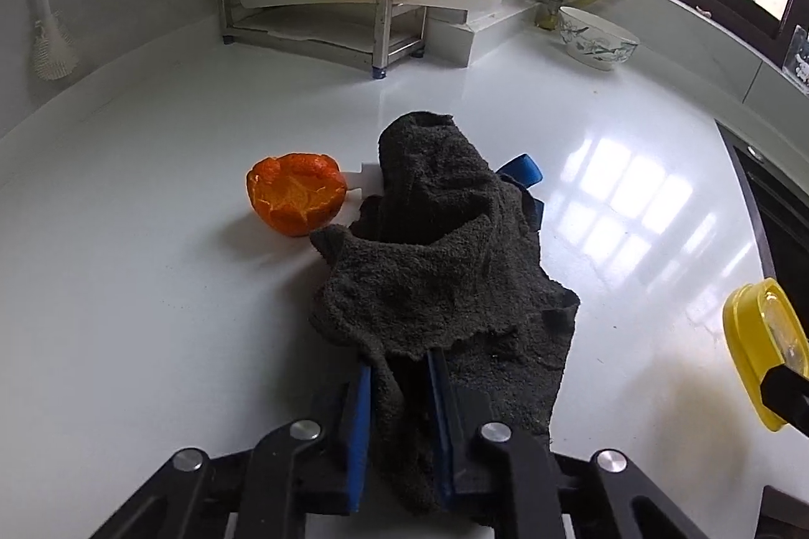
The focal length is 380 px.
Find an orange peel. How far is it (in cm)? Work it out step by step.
Position in the image: (296, 192)
Opposite edges: (249, 203), (348, 186)
Size in pixels = sqrt((348 - 249)^2 + (203 - 186)^2) = 100 px
Physical size ≈ 4.7 cm
Distance from the camera = focal length * physical size / size in pixels = 380 * 4.7 / 100 = 17.9 cm
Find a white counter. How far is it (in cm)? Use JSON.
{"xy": [88, 279], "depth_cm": 15.3}
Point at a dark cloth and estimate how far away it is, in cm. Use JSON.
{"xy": [437, 243], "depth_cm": 12.9}
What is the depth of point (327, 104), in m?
0.27
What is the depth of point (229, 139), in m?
0.23
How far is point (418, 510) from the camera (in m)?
0.11
